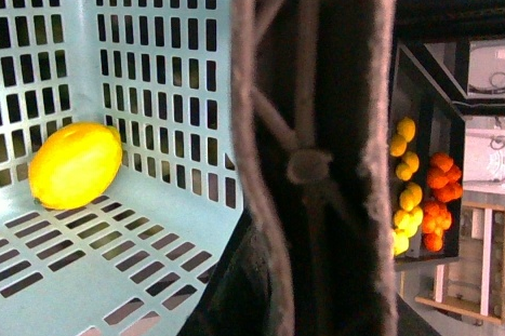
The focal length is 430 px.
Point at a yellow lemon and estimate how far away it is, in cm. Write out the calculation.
Position in the image: (76, 164)
Edge pixels: (42, 205), (107, 127)
Size in the image = sqrt((107 - 42)^2 + (205 - 127)^2) = 102 px
True size: about 7.2 cm
Distance from the camera = focal length * true size / size in the image = 430 * 7.2 / 102 = 30.4 cm
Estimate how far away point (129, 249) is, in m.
0.285
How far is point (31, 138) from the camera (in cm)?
31.6
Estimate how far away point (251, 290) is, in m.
0.063
